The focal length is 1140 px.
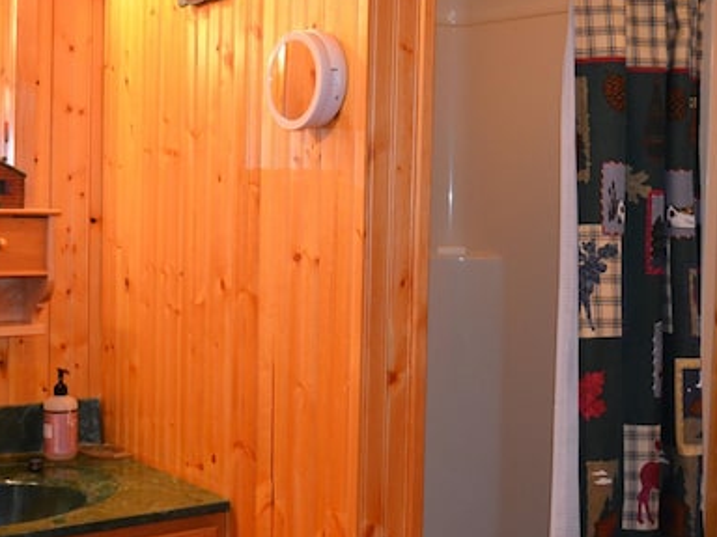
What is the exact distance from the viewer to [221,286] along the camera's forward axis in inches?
96.2

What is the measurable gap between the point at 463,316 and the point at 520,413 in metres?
0.34

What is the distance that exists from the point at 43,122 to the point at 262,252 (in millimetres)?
874

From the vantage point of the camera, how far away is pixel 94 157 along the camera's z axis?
2940 mm

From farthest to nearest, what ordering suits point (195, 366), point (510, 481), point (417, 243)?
point (510, 481)
point (195, 366)
point (417, 243)

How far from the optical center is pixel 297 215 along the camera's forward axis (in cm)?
219

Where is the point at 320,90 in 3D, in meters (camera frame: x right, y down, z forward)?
(-0.07, -0.32, 2.01)

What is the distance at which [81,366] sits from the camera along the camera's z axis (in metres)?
2.96

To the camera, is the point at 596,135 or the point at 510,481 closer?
the point at 596,135

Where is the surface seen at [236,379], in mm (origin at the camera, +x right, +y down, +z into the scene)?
(-257, 234, 2396)

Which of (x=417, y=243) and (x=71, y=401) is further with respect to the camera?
(x=71, y=401)

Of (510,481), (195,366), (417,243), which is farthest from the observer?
(510,481)

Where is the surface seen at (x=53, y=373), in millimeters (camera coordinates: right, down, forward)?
(-783, 270, 2924)

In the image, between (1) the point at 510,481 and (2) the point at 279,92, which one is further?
(1) the point at 510,481

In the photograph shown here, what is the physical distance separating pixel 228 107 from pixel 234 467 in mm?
764

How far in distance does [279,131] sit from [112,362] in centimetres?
100

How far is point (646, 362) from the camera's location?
250cm

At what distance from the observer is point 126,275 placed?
2867 millimetres

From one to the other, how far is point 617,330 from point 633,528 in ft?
1.49

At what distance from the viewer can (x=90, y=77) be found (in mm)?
2922

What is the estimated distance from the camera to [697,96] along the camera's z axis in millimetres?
2546

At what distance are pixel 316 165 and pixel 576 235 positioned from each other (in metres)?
0.62

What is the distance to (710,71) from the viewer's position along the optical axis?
2784mm
